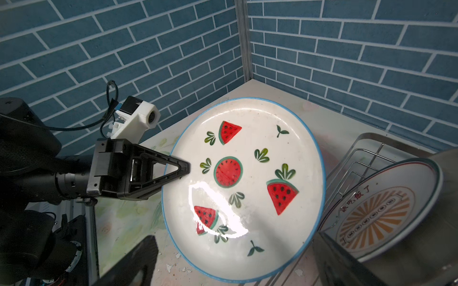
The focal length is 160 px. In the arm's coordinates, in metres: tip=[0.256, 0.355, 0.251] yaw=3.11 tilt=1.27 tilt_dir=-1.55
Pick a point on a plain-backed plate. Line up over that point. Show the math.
Plain-backed plate: at (248, 244)
Going straight down, the gripper lands at: (247, 275)
Gap right in the picture ≈ 0.003 m
Gap up in the picture ≈ 0.024 m
Picture right, in the arm's axes = (cos(yaw), sin(yaw)) = (cos(3.11), sin(3.11)) = (-1.000, 0.032)
Picture up, in the arm's axes = (-sin(yaw), cos(yaw)) = (-0.032, -1.000)
Move = gap right × picture right + gap up × picture up = 0.003 × (-1.000, 0.032) + 0.024 × (-0.032, -1.000) = (-0.004, -0.024) m
Goal = tip + move = (0.256, 0.355) + (-0.004, -0.024) = (0.252, 0.331) m
Distance to move = √((-0.004)² + (-0.024)²) = 0.024 m
Lined up already (within 0.02 m)? 0.024 ≥ 0.02, so no
